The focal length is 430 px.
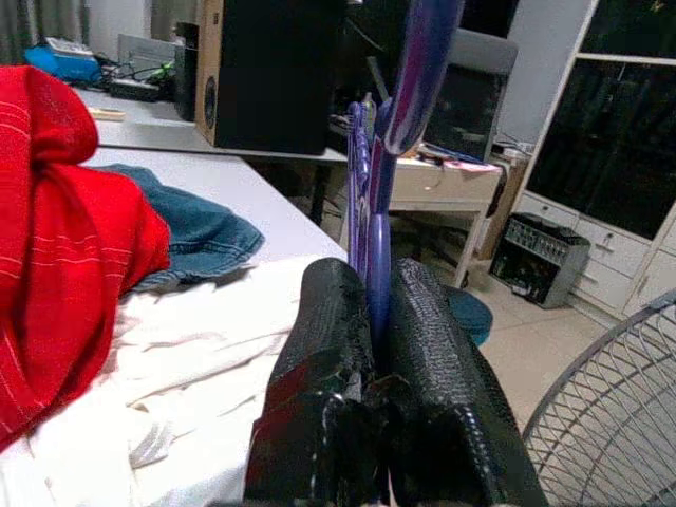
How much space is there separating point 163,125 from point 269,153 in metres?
0.284

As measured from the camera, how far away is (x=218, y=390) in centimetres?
28.0

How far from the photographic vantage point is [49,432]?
212mm

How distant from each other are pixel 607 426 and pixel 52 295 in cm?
33.8

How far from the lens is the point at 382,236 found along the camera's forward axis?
0.272 ft

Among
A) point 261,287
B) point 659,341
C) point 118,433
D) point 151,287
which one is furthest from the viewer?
point 261,287

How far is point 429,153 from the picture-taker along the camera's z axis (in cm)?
118.5

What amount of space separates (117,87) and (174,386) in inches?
49.13

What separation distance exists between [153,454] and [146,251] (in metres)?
0.134

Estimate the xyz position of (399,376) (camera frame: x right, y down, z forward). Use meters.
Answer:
(0.010, 0.019, 0.064)

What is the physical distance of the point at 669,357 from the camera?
0.249 meters

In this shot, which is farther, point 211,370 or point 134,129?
point 134,129

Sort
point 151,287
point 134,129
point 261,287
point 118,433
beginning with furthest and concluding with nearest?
point 134,129
point 261,287
point 151,287
point 118,433

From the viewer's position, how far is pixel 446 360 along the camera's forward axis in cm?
6.3

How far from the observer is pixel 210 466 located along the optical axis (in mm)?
243

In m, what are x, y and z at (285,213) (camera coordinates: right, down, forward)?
(-0.078, -0.055, 0.653)

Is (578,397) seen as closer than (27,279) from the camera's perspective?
No

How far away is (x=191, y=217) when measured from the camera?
42.4 centimetres

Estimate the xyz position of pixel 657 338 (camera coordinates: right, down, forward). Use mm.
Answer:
(205, 56, 271)

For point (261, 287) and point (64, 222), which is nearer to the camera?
point (64, 222)

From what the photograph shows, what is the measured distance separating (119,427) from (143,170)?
1.438 ft

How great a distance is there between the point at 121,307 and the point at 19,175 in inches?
3.95

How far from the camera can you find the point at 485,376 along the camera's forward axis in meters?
0.063
